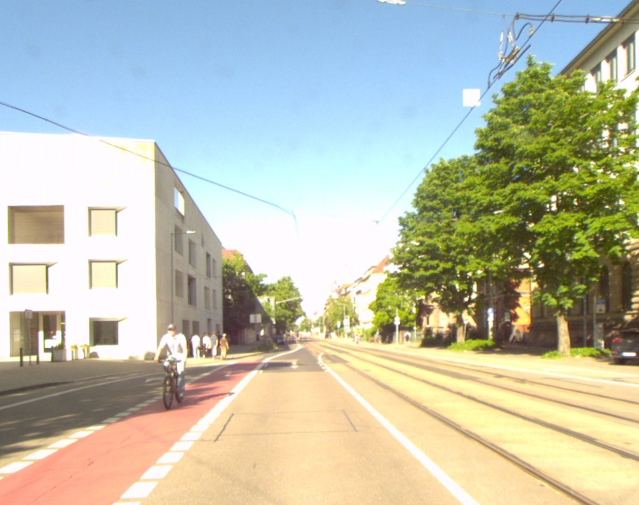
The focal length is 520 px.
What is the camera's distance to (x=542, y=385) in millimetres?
15143

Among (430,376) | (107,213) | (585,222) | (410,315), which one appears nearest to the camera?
(430,376)

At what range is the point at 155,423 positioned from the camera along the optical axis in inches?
380

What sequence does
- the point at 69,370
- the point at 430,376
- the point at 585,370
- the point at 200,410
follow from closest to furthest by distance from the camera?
the point at 200,410 < the point at 430,376 < the point at 585,370 < the point at 69,370

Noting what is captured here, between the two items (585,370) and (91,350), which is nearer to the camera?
(585,370)

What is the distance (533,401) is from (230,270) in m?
55.5

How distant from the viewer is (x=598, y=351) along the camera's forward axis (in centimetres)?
2796

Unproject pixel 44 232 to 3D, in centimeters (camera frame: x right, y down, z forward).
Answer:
(-1953, -126, 3739)

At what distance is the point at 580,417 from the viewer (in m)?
9.48

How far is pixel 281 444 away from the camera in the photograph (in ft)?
24.9

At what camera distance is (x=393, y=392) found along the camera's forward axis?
13.8m

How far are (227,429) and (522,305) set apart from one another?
46187 mm

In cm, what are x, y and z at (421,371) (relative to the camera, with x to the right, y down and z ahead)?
(397, 468, 1993)

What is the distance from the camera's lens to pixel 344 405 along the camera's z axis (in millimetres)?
11439

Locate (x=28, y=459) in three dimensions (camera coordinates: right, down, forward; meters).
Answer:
(-4.11, 2.91, 6.94)

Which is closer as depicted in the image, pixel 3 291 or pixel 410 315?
pixel 3 291

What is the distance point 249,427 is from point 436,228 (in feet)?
109

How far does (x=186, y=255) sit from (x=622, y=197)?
2967cm

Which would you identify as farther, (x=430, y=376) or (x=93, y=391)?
(x=430, y=376)

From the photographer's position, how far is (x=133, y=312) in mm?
32182

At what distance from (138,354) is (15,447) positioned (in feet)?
82.7

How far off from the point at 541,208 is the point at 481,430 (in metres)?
20.7

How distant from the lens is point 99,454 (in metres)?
7.16
